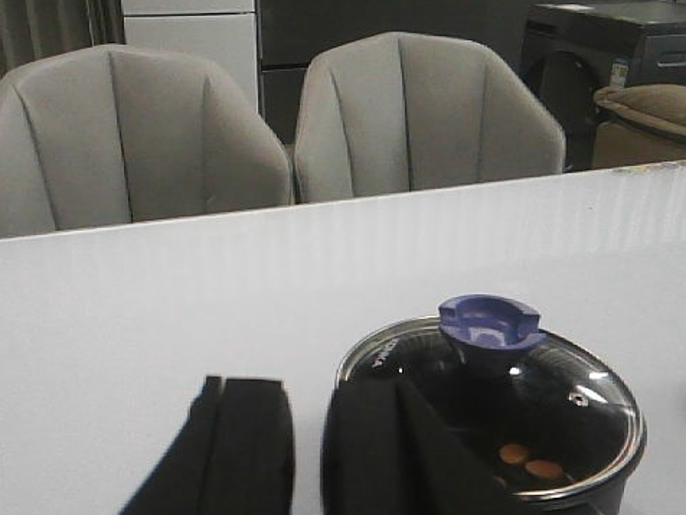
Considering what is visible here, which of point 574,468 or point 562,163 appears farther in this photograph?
point 562,163

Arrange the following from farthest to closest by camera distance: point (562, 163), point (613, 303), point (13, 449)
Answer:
point (562, 163), point (613, 303), point (13, 449)

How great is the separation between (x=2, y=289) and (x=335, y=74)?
0.706 metres

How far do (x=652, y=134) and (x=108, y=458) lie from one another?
1717 mm

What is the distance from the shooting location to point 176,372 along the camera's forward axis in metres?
0.593

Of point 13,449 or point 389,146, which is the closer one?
point 13,449

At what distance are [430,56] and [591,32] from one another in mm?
1095

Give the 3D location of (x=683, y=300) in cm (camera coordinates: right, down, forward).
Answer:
(33.5, 4.3, 72.4)

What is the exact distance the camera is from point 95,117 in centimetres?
111.5

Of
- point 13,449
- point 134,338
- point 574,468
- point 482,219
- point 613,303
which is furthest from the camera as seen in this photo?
point 482,219

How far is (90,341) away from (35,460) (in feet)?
0.522

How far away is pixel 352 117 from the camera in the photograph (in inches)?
48.92

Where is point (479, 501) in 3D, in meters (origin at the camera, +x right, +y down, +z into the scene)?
(0.015, 0.027, 0.081)

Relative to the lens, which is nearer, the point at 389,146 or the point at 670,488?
the point at 670,488

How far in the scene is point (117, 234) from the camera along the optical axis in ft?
2.826

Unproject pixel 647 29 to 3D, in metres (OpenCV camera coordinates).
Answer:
(0.818, -0.613, 1.980)

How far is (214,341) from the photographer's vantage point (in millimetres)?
639

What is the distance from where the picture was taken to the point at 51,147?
1.072 meters

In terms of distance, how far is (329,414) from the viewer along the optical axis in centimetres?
11.0

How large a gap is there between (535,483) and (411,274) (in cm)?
42.8

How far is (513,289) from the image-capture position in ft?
2.436

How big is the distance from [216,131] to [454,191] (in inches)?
15.64

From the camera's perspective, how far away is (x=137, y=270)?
30.42 inches
